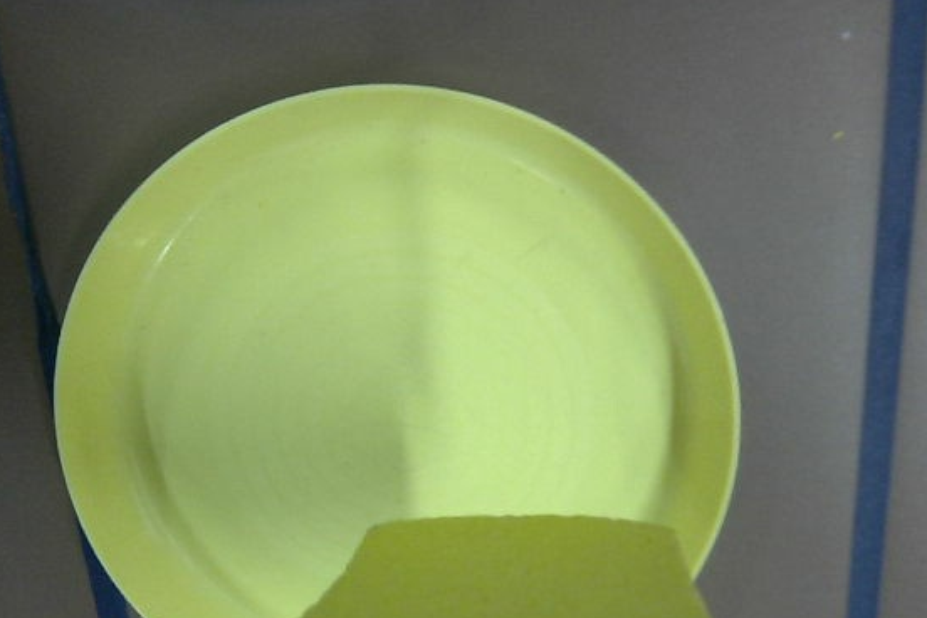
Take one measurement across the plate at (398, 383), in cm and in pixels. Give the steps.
Real size ~ 19.7 cm
Opposite edges: (66, 472), (701, 268)
Apparent size = sqrt((701 - 66)**2 + (472 - 268)**2) = 667 px
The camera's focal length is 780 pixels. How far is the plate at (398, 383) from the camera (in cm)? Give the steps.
Depth = focal length * real size / apparent size = 780 * 19.7 / 667 = 23.0 cm
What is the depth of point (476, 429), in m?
0.244
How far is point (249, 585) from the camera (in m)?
0.259
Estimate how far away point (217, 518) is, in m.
0.253
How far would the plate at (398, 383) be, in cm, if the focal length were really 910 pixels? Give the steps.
Depth = focal length * real size / apparent size = 910 * 19.7 / 667 = 26.9 cm
